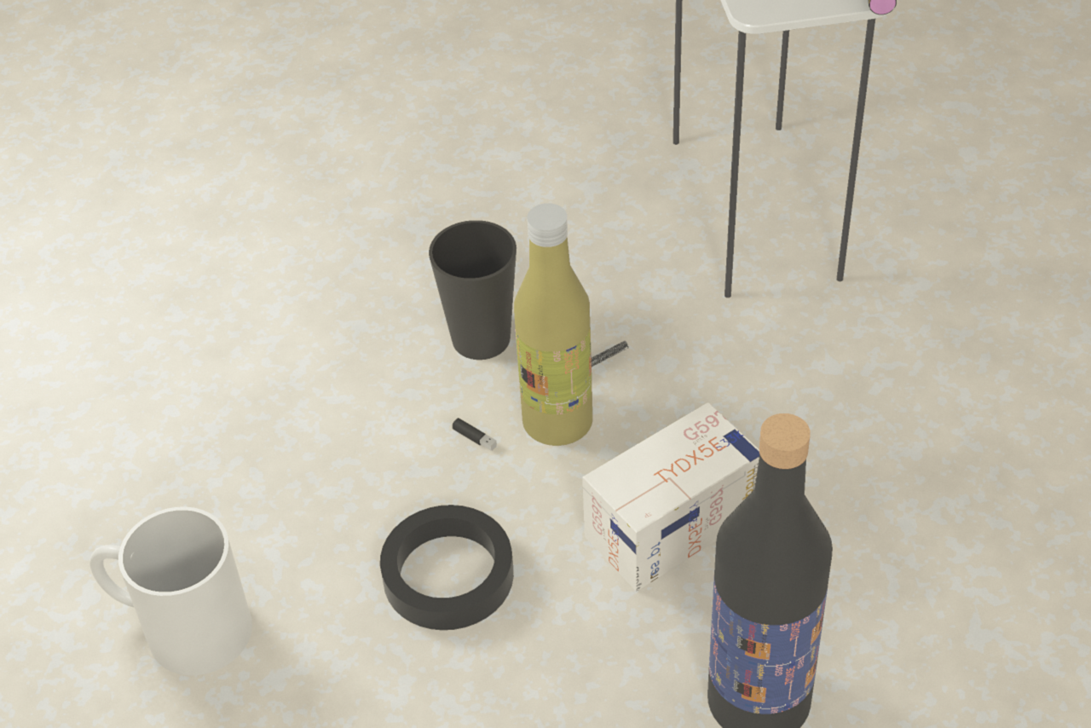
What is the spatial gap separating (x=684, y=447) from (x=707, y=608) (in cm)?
12.5

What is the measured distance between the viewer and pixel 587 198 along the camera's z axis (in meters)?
1.636

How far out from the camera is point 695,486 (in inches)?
51.00

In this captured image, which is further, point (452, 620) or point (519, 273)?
point (519, 273)

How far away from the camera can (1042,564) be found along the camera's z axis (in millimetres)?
1327

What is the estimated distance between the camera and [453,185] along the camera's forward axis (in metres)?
1.656

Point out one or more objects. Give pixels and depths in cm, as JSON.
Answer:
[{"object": "box", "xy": [668, 494], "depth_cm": 129.1}]

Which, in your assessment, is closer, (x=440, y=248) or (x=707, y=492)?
(x=707, y=492)

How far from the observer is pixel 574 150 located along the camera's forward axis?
168.5 centimetres

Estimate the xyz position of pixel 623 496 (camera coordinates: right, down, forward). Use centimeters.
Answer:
(5.9, 10.0, 129.1)

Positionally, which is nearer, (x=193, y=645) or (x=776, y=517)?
(x=776, y=517)

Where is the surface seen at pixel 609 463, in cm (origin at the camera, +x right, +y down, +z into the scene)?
(4.9, 7.6, 131.4)

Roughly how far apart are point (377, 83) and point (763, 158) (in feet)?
1.344

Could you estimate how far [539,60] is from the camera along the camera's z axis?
1784mm

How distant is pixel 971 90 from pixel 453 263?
596mm

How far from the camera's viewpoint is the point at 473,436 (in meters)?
1.427

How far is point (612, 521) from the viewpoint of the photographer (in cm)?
129.8

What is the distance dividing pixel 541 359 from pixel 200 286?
1.285 ft
